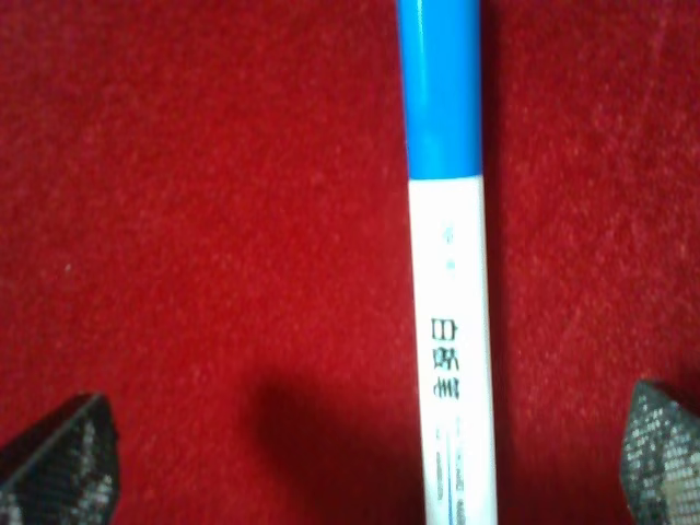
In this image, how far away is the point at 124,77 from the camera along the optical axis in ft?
0.49

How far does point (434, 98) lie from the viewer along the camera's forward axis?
0.13 m

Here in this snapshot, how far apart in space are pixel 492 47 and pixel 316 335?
77 millimetres

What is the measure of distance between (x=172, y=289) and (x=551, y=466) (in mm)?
103

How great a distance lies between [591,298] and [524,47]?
59mm

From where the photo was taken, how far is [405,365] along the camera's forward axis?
0.16 metres

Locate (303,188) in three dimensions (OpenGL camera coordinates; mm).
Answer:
(-10, 18, -153)

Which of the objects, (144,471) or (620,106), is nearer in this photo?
(620,106)

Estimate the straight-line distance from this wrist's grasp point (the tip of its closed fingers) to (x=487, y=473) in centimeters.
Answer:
4.2

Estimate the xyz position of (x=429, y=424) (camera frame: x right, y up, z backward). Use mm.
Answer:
(18, -35, -147)

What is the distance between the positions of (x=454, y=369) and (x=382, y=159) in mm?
50

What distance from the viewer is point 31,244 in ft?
0.52

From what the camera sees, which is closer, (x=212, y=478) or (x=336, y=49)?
(x=336, y=49)

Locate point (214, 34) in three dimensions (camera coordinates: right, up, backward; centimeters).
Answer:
(-2.9, 5.1, -14.7)

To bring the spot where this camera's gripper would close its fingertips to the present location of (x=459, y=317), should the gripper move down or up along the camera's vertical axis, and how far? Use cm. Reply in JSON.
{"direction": "up", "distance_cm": 2.0}

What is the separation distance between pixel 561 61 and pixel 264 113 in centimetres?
6.7

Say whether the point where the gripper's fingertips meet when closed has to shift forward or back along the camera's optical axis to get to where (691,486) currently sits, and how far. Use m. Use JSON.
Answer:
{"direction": "back", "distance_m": 0.021}

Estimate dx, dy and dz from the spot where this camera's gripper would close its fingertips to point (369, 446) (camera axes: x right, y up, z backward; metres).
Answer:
(0.001, -0.014, -0.045)

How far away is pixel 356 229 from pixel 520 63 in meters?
0.05

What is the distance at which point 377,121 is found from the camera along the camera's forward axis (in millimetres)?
150

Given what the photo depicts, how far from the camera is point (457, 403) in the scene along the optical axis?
0.14 m

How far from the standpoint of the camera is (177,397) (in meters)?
0.16

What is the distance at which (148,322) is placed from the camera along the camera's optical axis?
0.16 m

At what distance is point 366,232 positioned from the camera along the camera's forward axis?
0.507 feet
